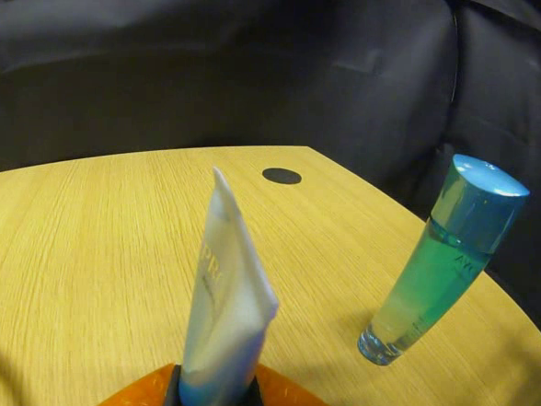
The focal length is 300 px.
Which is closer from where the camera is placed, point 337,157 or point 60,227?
point 60,227

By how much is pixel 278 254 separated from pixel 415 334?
0.13 m

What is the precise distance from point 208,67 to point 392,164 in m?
0.46

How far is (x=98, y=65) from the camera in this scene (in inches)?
11.57

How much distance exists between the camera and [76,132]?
328 mm

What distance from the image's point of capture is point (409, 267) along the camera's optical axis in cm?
13.2

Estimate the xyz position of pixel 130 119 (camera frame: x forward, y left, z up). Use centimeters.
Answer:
(35.7, 18.6, 13.9)

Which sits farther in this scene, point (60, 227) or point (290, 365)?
point (60, 227)

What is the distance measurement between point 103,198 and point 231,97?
249mm

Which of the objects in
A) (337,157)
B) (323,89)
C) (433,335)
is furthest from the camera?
(337,157)

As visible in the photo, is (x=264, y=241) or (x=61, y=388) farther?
(x=264, y=241)

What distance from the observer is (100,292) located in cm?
16.2

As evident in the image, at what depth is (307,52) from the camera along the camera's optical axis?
40.9cm

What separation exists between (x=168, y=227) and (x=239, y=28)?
334 mm

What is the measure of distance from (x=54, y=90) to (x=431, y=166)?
27.58 inches

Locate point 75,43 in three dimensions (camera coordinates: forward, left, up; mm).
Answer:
(260, 228, 250)

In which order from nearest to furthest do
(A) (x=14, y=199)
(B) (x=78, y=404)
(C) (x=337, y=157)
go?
(B) (x=78, y=404)
(A) (x=14, y=199)
(C) (x=337, y=157)

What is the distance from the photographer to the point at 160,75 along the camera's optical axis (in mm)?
342

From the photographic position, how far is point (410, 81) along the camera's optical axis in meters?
0.51

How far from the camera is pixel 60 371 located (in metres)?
0.10

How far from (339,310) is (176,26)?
412 millimetres

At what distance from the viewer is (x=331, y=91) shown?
18.27 inches

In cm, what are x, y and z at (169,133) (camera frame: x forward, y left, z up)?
(39.8, 14.1, 12.0)
